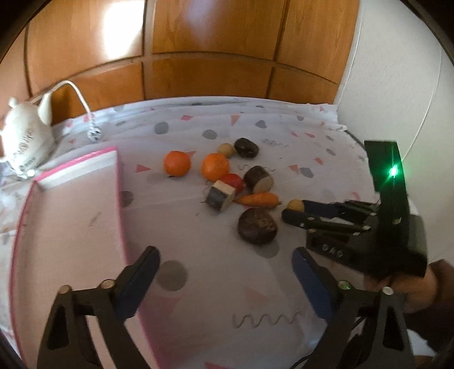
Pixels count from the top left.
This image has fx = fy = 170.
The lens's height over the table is 165 millimetres.
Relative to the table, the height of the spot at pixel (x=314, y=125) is 19 millimetres.
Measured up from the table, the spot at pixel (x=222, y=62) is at 136 millimetres.
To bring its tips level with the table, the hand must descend 46 millimetres.
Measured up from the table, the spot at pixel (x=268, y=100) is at 30 millimetres.
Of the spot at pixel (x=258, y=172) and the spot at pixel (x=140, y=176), the spot at pixel (x=258, y=172) is higher.
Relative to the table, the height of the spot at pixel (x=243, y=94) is 36 millimetres.
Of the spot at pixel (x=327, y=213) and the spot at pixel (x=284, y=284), the spot at pixel (x=327, y=213) is higher.
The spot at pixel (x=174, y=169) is 16 millimetres above the table.
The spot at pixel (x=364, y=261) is 80 millimetres above the table.
